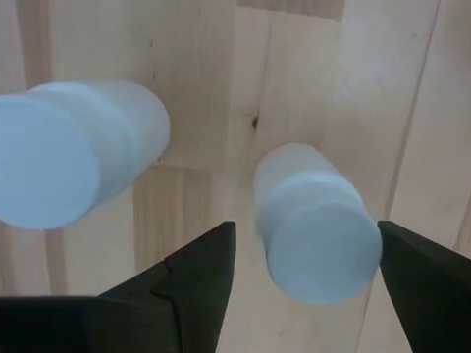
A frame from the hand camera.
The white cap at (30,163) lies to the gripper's left.
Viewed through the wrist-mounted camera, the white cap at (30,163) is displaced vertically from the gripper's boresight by 32 mm up.
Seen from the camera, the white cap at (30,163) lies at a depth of 79 mm.
